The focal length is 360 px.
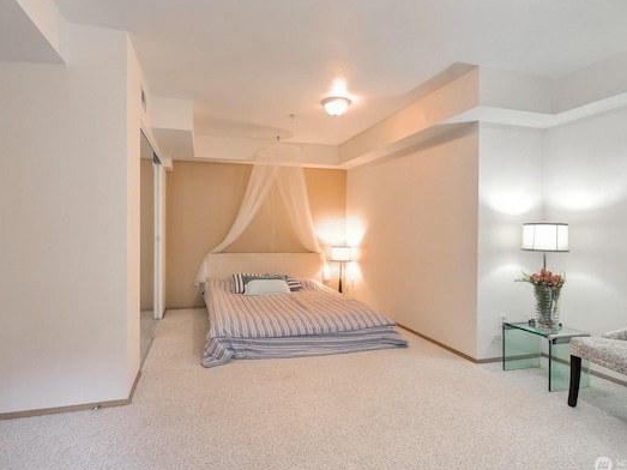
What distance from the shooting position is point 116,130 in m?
2.34

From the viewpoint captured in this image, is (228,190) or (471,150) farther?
(228,190)

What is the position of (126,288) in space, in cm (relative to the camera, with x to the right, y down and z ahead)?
(-125, 36, 239)

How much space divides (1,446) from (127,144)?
73.7 inches

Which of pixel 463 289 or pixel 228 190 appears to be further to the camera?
pixel 228 190

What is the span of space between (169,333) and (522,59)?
14.0 feet

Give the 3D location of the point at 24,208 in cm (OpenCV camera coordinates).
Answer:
(-181, -17, 220)

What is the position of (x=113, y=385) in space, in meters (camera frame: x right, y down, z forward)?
(-1.34, 1.00, 2.38)

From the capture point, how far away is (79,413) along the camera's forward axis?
2280mm

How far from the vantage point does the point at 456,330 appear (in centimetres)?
361

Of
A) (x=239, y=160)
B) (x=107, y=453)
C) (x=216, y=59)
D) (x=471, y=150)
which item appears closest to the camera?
(x=107, y=453)

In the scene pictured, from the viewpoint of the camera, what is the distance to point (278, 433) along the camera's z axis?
2138 mm

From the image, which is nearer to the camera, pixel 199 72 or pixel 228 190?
pixel 199 72

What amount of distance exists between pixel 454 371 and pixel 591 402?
91cm

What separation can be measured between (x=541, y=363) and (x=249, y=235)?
13.0 ft

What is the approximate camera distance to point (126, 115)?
236cm

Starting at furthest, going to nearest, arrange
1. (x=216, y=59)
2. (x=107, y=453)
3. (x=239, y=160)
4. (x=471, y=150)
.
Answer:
(x=239, y=160) > (x=471, y=150) > (x=216, y=59) > (x=107, y=453)

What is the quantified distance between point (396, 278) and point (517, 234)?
1525mm

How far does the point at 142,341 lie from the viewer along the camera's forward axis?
3.31 metres

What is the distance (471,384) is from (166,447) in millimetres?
2245

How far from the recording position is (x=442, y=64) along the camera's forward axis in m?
2.91

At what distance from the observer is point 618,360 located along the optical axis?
230 cm

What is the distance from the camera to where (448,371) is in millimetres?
3171
